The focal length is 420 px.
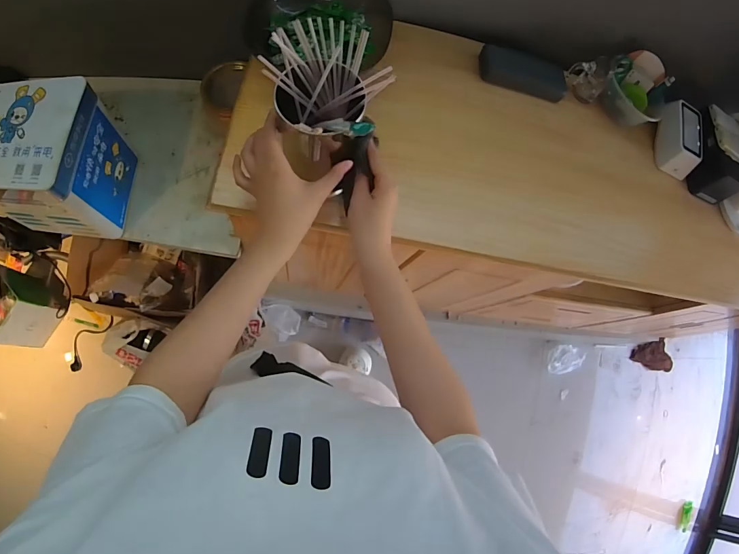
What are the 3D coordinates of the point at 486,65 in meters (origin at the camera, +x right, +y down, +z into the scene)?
(0.210, -0.346, 0.621)

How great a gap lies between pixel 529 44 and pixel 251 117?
0.473 meters

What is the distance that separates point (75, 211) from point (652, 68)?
1.096m

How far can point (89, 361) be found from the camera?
1306 mm

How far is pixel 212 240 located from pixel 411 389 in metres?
0.538

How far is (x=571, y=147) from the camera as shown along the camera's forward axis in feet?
2.070

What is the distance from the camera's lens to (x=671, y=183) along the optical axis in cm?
70.3

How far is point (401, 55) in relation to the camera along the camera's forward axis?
618mm

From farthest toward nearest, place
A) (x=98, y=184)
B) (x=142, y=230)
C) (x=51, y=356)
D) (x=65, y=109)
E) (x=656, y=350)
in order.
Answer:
(x=656, y=350) > (x=51, y=356) > (x=142, y=230) > (x=98, y=184) > (x=65, y=109)

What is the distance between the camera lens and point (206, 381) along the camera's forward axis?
0.399 meters

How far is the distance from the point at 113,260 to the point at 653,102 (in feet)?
5.361

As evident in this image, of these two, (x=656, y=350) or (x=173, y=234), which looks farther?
(x=656, y=350)

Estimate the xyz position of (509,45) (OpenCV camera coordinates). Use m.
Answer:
(0.249, -0.372, 0.590)

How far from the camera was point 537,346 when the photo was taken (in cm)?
169.9

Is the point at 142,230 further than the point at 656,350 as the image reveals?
No

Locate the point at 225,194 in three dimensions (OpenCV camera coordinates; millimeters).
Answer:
(-192, -110, 527)

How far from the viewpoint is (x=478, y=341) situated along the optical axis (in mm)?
1707

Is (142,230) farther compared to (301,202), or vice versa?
(142,230)

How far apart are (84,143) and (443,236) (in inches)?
23.23

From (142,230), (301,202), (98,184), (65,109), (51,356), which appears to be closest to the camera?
(301,202)

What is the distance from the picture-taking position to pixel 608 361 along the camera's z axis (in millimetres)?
1799

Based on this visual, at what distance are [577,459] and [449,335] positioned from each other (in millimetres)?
937

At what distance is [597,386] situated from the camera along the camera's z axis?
1.766 meters
